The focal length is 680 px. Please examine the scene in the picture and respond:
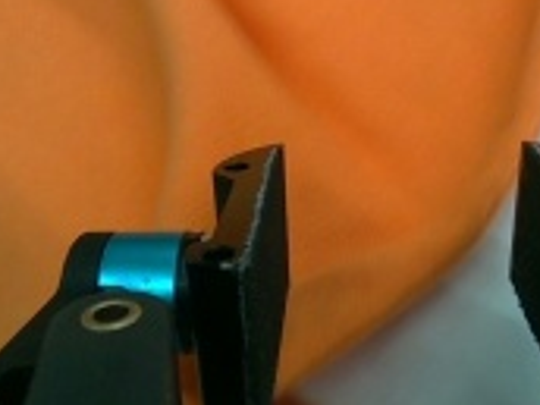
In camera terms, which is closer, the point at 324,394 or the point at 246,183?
the point at 246,183

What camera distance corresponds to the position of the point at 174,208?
137 millimetres

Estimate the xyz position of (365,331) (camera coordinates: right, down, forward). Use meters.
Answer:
(0.017, 0.022, 0.115)

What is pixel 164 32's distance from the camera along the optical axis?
0.524 ft

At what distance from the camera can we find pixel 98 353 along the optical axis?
6.6 centimetres

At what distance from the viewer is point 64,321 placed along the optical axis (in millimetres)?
72

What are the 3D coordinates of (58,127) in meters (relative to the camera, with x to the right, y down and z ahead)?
(-0.049, -0.017, 0.168)

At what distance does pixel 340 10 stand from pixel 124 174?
0.06m

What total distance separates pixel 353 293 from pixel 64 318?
0.189ft

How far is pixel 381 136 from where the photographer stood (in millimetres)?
135

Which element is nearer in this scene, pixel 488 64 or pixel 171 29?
pixel 488 64

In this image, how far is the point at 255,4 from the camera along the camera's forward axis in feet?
0.54

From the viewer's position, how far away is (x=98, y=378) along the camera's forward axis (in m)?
0.06

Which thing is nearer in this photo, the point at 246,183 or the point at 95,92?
the point at 246,183

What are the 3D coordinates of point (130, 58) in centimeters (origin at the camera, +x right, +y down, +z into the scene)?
(-3.3, -3.4, 17.0)

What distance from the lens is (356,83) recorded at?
0.14m

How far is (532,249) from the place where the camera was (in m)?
0.10

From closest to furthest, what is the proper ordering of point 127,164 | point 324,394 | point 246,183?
1. point 246,183
2. point 324,394
3. point 127,164

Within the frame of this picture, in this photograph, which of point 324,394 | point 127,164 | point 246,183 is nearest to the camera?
point 246,183

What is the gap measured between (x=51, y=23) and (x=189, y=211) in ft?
0.26

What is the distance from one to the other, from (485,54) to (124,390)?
0.346ft

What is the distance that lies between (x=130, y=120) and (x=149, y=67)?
1.4cm

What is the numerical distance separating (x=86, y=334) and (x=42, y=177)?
102mm
